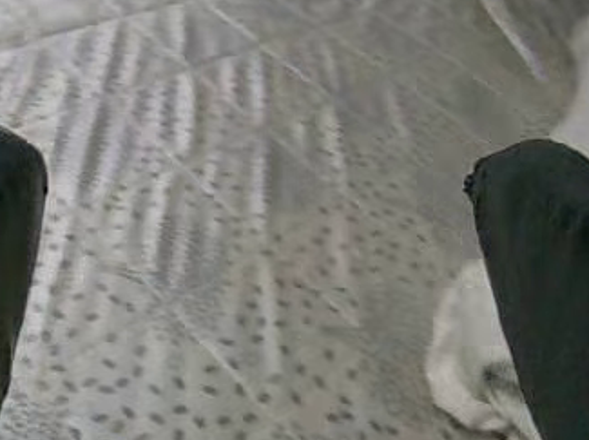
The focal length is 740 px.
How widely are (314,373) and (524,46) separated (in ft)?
1.912

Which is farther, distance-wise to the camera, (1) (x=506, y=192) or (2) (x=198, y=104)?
(2) (x=198, y=104)

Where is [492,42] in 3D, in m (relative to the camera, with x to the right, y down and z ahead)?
(0.235, -0.213, 0.893)

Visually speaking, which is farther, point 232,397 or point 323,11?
point 323,11

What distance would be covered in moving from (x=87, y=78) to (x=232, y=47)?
163mm

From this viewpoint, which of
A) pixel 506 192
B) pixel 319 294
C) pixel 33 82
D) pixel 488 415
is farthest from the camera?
pixel 33 82

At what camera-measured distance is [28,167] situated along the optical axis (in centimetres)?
9.4

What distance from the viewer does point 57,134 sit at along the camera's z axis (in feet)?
1.877

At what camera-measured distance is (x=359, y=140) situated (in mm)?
684

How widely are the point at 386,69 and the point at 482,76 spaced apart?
12.2 cm

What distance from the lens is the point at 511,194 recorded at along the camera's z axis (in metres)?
0.098

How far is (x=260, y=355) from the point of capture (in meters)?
0.496

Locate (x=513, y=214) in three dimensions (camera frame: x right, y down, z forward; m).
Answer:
(0.027, -0.001, 0.097)

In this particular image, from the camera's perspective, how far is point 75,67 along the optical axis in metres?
0.634

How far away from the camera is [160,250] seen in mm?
527

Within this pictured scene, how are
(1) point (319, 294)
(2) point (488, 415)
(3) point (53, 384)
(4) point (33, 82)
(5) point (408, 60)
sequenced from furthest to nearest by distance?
(5) point (408, 60), (4) point (33, 82), (1) point (319, 294), (2) point (488, 415), (3) point (53, 384)

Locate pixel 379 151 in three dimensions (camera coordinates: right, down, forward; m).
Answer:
(0.077, -0.064, 0.683)

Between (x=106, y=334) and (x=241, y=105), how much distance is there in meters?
0.276

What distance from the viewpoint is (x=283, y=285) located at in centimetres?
54.3

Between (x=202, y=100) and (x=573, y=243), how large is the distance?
0.593 meters

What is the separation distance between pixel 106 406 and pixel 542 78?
25.47 inches

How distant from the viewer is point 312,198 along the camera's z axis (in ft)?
2.009

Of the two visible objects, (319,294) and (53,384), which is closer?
(53,384)
